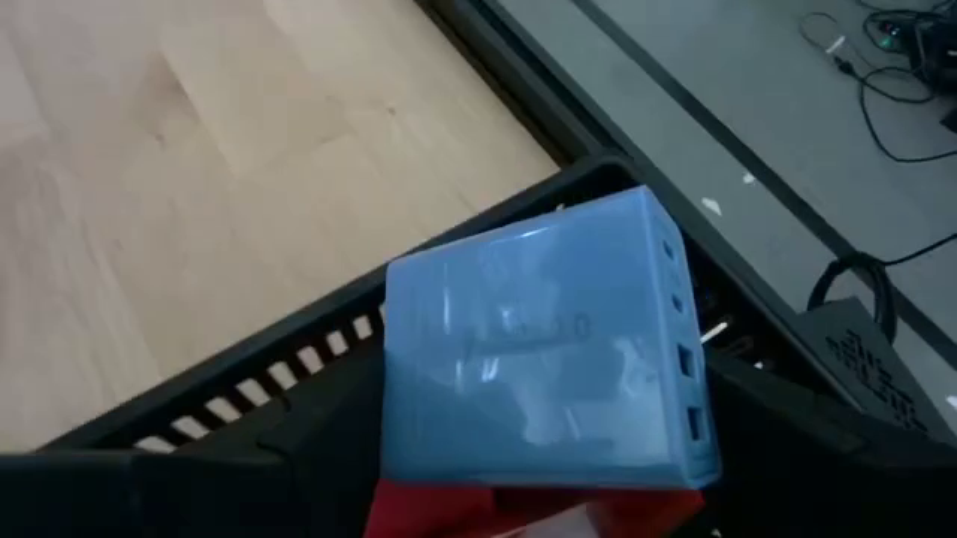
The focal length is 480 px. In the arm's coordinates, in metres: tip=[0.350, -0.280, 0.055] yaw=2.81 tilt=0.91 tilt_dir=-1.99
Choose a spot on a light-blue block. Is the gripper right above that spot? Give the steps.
Light-blue block: pixel (546, 390)
Spot straight below the gripper: (528, 354)
Offset right in the image: about -0.004 m
Offset up in the image: about -0.017 m
Image right, in the arm's axes = (cos(yaw), sin(yaw)) = (cos(2.81), sin(2.81)) = (-0.946, 0.326)
Image up, in the arm's axes = (-sin(yaw), cos(yaw)) = (-0.326, -0.946)
Move = offset right * image right + offset up * image up = -0.004 * (-0.946, 0.326) + (-0.017) * (-0.326, -0.946) = (0.009, 0.015) m
New position = tip + move = (0.350, -0.280) + (0.009, 0.015) = (0.359, -0.265) m
Length of the move = sqrt(0.009^2 + 0.015^2) = 0.017 m
Lined up (within 0.02 m)? 0.017 < 0.02, so yes
